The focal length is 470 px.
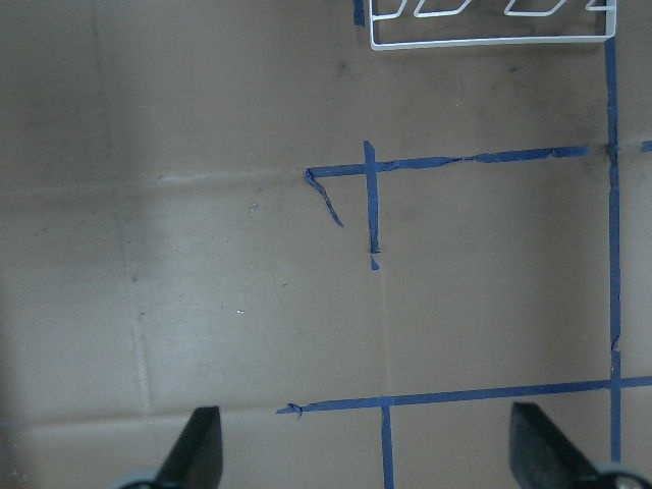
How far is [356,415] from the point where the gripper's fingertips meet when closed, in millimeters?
355

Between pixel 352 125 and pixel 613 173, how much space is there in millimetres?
262

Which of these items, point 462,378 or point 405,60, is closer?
point 405,60

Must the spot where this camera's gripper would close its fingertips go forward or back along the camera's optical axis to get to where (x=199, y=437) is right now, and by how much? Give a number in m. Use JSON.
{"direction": "back", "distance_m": 0.035}

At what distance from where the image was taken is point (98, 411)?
1.621 ft

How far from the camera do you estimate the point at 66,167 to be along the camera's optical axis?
0.47 meters

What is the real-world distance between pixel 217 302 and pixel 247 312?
0.03 m

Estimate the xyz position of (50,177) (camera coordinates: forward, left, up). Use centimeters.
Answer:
(46.8, 27.5, 6.6)

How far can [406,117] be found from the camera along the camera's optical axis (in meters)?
0.46

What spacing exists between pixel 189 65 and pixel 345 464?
43.3 centimetres

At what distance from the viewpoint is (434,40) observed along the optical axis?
1.481ft

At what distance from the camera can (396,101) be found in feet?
1.51

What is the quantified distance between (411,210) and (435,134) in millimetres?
77

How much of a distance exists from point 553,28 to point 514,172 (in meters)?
0.14

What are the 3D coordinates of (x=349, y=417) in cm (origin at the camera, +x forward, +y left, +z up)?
(49.4, -2.3, -18.0)

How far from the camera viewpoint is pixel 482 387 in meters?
0.49

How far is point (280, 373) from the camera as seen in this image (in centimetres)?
48.9

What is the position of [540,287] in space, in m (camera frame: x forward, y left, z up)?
(0.479, -0.215, -0.044)

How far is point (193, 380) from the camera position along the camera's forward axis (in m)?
0.49

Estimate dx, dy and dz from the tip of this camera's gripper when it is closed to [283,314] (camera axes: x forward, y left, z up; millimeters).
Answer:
(322, 57, -13)

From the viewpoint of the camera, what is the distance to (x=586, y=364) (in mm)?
487

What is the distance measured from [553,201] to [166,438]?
465 millimetres

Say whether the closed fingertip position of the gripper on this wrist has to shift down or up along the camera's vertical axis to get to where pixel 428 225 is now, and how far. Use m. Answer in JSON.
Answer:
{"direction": "up", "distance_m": 0.076}

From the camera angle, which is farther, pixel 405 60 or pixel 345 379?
pixel 345 379

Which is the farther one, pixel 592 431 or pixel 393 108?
pixel 592 431
